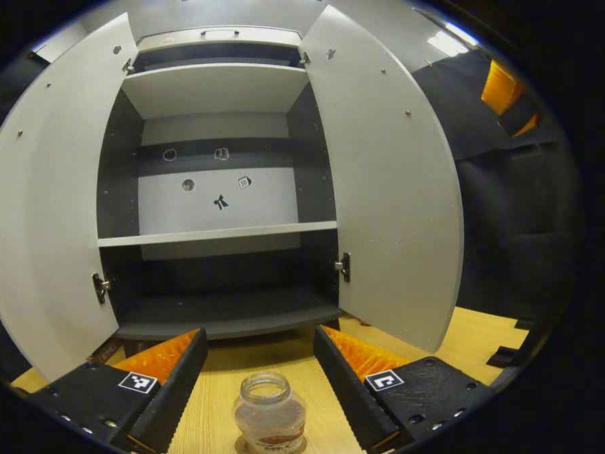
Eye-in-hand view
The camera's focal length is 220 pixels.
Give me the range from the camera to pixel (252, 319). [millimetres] approximately 379 millimeters
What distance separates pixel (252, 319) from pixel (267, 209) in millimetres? approximately 354 millimeters
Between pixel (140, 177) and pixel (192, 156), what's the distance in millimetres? approximately 166 millimeters
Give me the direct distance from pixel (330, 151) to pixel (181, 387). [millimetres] approximately 446 millimeters
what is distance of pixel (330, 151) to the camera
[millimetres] approximately 411 millimeters
